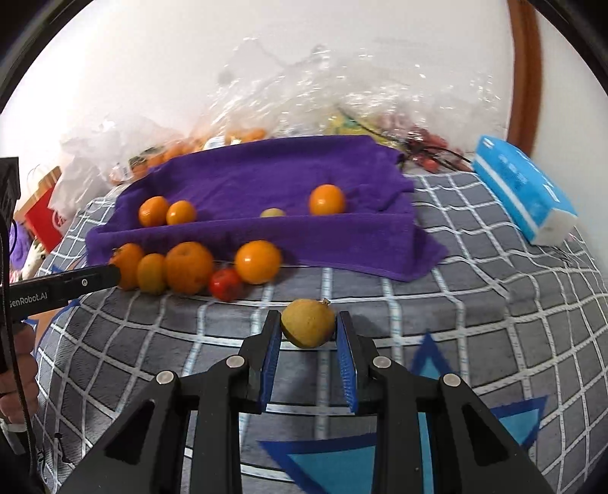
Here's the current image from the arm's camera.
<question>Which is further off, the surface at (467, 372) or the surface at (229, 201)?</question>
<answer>The surface at (229, 201) sits farther back.</answer>
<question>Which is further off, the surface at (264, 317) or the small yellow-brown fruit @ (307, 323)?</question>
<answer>The surface at (264, 317) sits farther back.</answer>
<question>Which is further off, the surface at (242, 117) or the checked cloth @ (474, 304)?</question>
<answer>The surface at (242, 117) sits farther back.</answer>
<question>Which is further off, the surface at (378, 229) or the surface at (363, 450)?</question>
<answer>The surface at (378, 229) sits farther back.</answer>
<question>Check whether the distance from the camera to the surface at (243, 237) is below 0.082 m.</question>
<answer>no</answer>
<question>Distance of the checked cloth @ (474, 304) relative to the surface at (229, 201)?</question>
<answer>About 0.259 m.</answer>
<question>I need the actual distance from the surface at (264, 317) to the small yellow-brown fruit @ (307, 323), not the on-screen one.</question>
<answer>It comes to 0.048 m.</answer>
